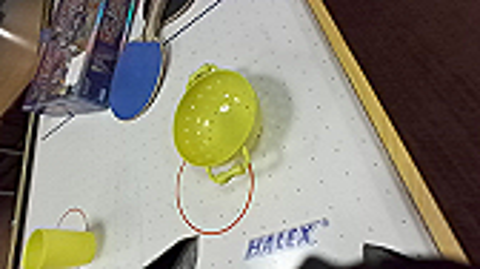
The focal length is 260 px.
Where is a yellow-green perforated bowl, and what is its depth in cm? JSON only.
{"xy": [218, 110], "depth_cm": 34.3}
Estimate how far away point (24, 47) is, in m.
1.074
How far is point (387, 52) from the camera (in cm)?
100.6
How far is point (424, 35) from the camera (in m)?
0.947
